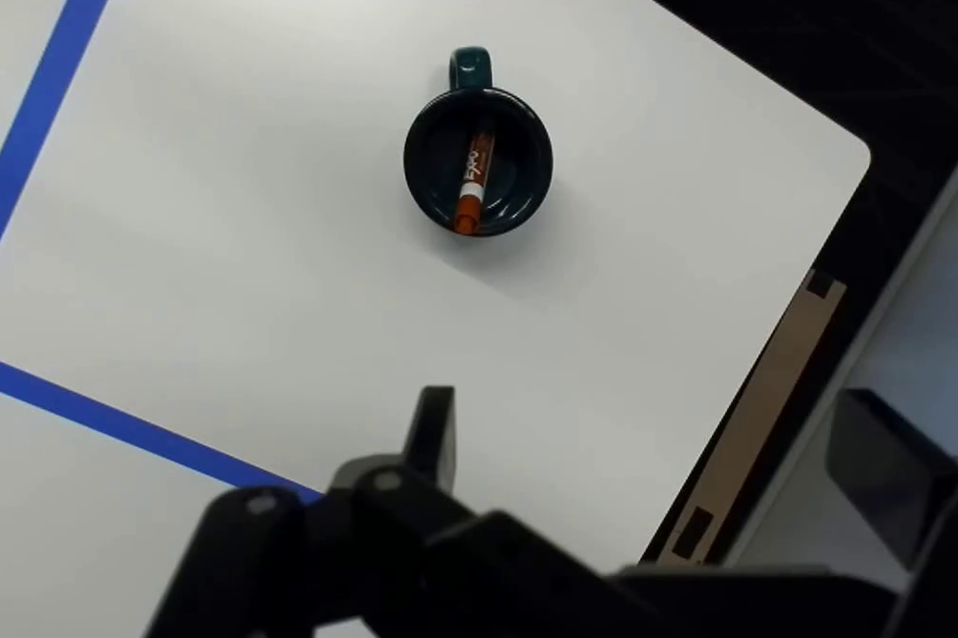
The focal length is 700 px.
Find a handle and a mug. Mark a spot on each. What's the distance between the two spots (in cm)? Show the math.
Handle: pixel (470, 69), depth ~ 48.5 cm
Mug: pixel (423, 160), depth ~ 50.4 cm
Difference across the image ~ 6.9 cm
Depth difference = 50.4 - 48.5 = 1.9 cm
Straight-line distance = sqrt(difference across the image**2 + depth difference**2) = sqrt(6.9**2 + 1.9**2) = 7.2 cm
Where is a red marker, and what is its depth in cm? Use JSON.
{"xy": [474, 174], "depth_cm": 50.0}
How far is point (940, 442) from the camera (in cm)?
126.8
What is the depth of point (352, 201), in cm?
56.7
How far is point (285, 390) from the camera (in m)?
0.589
